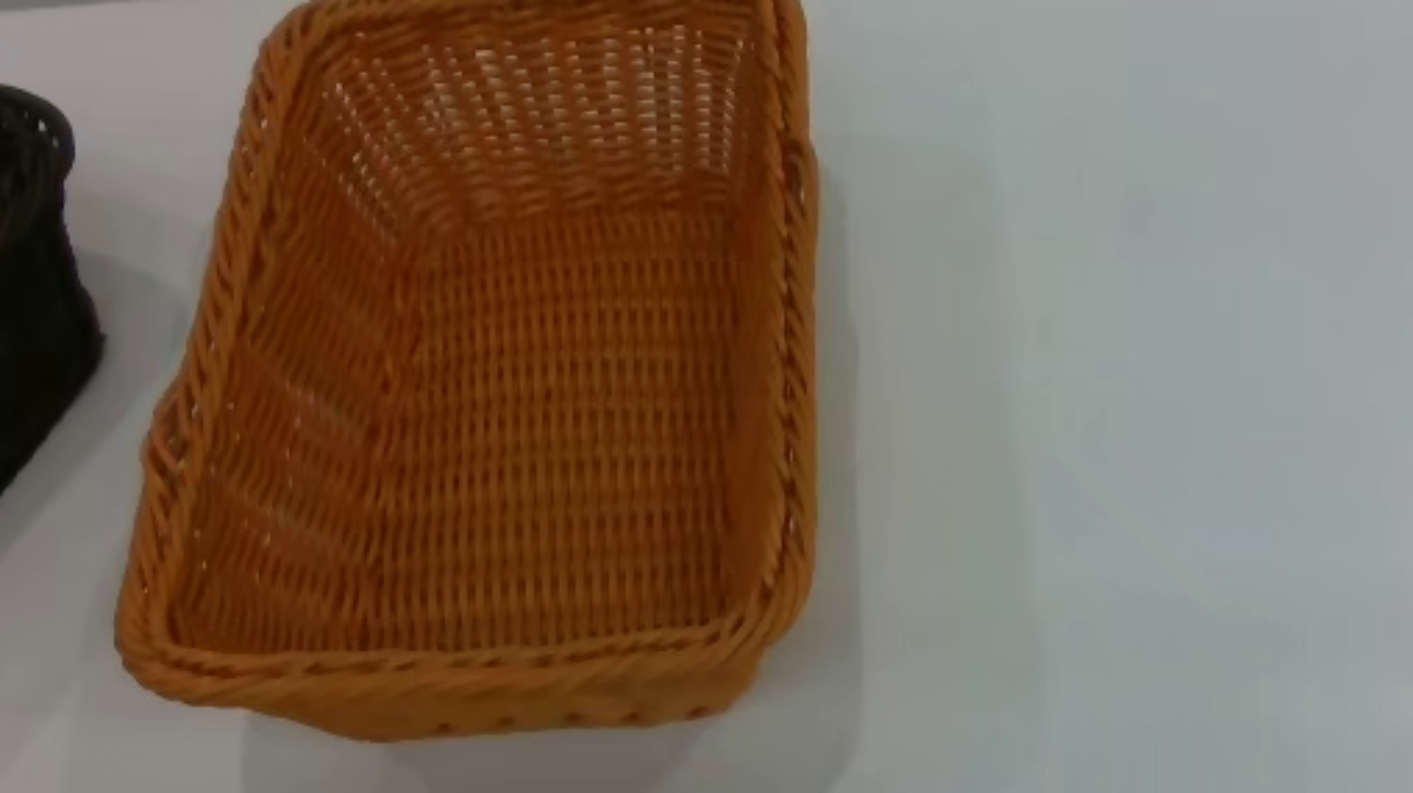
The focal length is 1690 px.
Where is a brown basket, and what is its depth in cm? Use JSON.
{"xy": [479, 454], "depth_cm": 60.5}
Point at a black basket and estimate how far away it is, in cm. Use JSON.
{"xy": [34, 329], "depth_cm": 61.3}
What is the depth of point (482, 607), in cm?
56.9
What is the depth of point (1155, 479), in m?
0.58
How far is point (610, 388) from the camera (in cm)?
61.9
